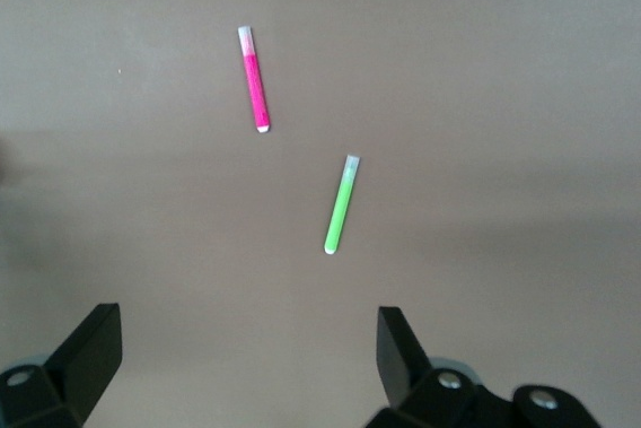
The gripper must shift which way to line up with the pink pen at (246, 33), left or right?
left
Looking at this photo, what's the depth of the pink pen at (246, 33)? Measure in metres.
0.547
Where is the pink pen at (246, 33) vertically relative to where my hand is pointing, in the wrist camera image? Measure in metres. Use signs: + is down.
-0.171
